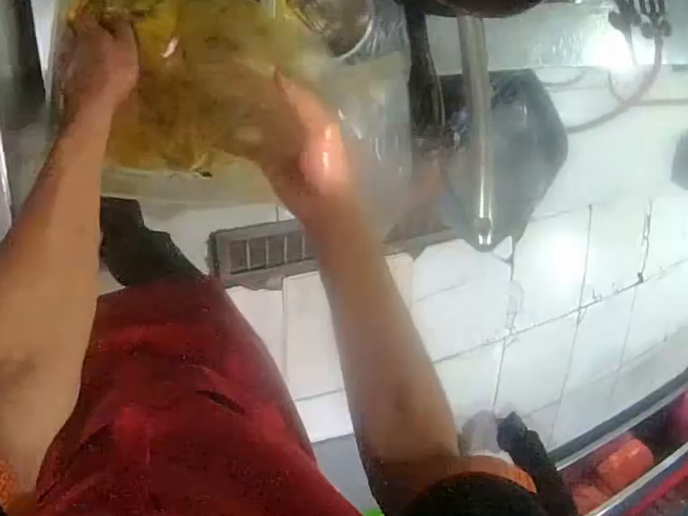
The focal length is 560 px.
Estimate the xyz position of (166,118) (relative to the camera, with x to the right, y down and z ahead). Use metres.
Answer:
(-0.178, -0.143, 0.537)

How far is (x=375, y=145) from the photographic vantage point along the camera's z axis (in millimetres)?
455

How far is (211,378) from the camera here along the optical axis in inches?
20.29

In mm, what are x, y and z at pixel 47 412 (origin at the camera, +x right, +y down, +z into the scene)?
(-161, 92, 276)

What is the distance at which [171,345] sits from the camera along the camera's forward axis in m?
0.56

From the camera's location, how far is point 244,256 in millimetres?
1429

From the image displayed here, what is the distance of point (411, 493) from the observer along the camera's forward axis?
0.43 metres

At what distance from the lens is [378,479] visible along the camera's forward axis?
445 mm

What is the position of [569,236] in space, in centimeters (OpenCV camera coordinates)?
(86.2, -5.7, 198.1)

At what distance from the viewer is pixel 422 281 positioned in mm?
1702

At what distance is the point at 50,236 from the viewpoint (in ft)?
1.08

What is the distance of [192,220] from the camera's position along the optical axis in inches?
51.29
